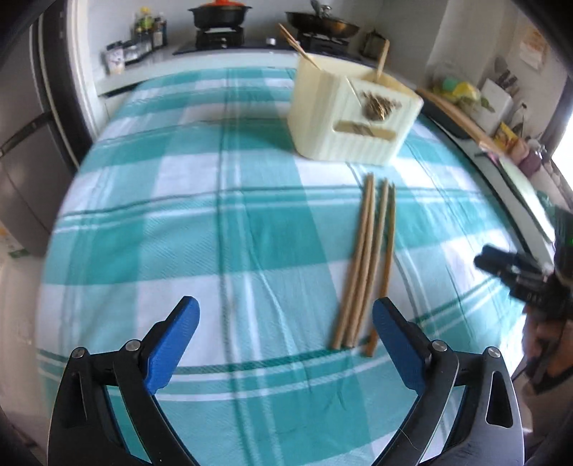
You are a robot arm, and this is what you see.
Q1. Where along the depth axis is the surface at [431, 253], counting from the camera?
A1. ~22.8 cm

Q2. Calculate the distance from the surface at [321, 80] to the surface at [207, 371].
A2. ~29.3 cm

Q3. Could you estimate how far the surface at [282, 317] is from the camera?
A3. ~16.9 cm

